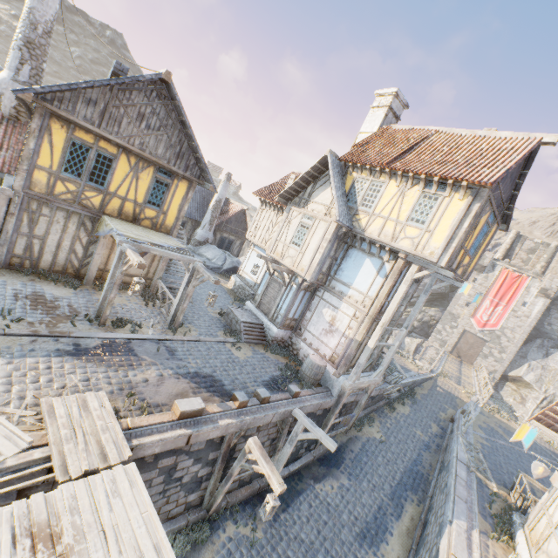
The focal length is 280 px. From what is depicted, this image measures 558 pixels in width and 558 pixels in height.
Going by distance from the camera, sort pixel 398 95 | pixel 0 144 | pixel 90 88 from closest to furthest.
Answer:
pixel 90 88 < pixel 0 144 < pixel 398 95

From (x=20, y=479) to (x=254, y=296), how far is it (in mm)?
12250

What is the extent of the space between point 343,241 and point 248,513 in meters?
11.3

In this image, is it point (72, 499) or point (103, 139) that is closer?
point (72, 499)

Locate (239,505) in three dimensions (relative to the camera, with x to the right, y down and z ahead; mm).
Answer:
(-1345, 7672, 9461)

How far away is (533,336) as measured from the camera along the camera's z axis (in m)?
37.0

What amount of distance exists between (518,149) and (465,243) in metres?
4.04

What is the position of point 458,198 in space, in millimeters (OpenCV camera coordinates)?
(6507, -2929, 10133)

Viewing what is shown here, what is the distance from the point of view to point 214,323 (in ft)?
45.7

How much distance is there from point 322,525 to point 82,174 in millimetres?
15601

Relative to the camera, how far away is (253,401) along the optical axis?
9266 mm

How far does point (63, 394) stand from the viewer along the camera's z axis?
21.6 ft

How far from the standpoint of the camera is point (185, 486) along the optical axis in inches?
309

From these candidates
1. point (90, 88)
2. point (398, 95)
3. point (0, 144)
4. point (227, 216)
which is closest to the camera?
point (90, 88)

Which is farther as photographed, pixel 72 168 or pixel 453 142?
pixel 453 142

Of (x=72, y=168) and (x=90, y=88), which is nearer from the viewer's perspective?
(x=90, y=88)

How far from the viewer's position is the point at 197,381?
9.20m

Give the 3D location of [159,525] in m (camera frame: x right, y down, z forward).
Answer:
(-2.04, 4.19, 4.74)

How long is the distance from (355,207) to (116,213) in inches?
413

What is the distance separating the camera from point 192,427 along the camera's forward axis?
732 cm

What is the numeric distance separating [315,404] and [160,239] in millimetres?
9218

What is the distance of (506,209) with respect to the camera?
40.3 feet

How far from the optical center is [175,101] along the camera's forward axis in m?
10.6
